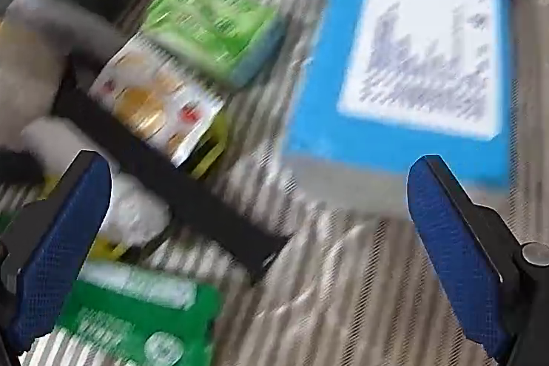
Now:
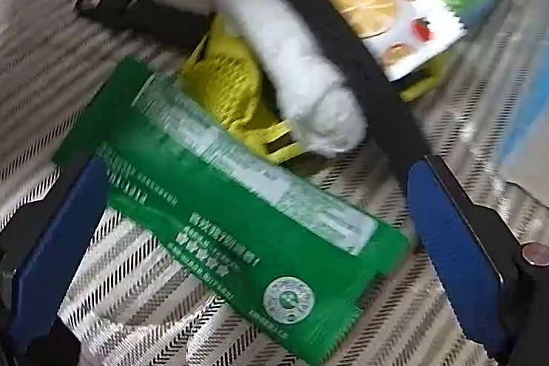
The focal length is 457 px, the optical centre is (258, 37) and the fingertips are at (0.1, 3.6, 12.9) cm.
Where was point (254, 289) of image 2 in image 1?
[139, 349]
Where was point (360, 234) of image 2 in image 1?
[186, 294]
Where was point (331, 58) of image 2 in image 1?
[122, 168]
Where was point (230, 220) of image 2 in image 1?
[104, 307]
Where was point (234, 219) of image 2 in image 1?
[105, 306]
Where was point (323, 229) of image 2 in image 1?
[157, 299]
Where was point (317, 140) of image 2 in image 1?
[130, 236]
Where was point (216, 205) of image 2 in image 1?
[91, 299]
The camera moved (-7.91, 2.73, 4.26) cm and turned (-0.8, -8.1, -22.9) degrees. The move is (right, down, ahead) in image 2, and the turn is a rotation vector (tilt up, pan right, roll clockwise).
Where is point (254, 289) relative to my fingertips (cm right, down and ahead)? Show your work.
Match in image 1: (139, 349)
Lens distortion: too large to triangulate
Estimated depth: about 13.6 cm
Right of the camera: about -0.1 cm
Down from the camera: about 8.4 cm
From the fingertips = (right, down, depth) - fingertips = (-0.1, 8.4, 13.6) - (0.1, 3.6, 12.9) = (-0.2, 4.8, 0.7) cm
Between the fingers? no
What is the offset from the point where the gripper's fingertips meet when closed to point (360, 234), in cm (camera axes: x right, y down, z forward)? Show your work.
Match in image 1: (186, 294)
Lens distortion: too large to triangulate
Estimated depth: about 13.4 cm
Right of the camera: about 3.3 cm
Down from the camera: about 6.3 cm
From the fingertips = (right, down, depth) - fingertips = (3.3, 6.3, 13.4) - (0.1, 3.6, 12.9) = (3.2, 2.7, 0.5) cm
Between the fingers? no
